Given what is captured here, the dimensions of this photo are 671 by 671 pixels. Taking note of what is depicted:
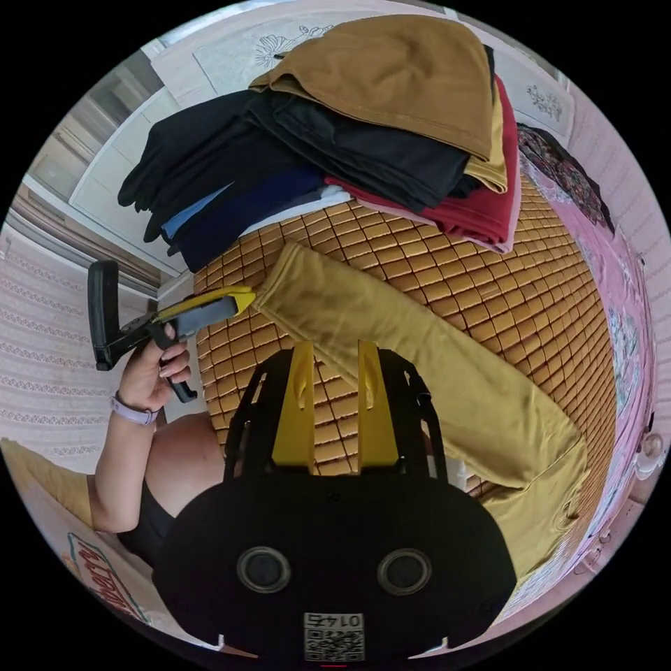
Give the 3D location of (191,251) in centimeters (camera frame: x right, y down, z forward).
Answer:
(-30.4, -18.6, 32.8)

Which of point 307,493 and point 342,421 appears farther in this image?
point 342,421

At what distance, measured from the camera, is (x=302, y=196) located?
286 mm

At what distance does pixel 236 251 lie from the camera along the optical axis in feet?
1.204

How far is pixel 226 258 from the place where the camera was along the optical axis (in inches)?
14.58

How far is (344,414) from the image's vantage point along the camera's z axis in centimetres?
27.6

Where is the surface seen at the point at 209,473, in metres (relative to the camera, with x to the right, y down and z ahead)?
(-0.231, 0.248, 0.268)

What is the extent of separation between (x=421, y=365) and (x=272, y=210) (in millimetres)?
360

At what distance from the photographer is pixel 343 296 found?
29.9 cm

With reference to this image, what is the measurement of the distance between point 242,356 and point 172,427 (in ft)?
0.697

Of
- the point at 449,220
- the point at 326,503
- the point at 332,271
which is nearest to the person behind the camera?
the point at 326,503

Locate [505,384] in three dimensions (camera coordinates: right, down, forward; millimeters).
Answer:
(263, 70, 227)

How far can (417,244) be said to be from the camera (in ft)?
0.977

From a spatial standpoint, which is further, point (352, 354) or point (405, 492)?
point (352, 354)

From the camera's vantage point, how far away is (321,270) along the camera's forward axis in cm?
31.5

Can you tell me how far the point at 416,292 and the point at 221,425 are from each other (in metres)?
0.413

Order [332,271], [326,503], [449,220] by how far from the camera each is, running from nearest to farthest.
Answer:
[326,503]
[449,220]
[332,271]

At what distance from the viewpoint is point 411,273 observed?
0.292 m

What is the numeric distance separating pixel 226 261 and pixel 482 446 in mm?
585

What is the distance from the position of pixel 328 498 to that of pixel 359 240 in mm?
352

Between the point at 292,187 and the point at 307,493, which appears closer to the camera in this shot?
the point at 307,493

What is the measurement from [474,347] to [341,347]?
0.203 meters

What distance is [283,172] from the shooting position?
23.0 cm
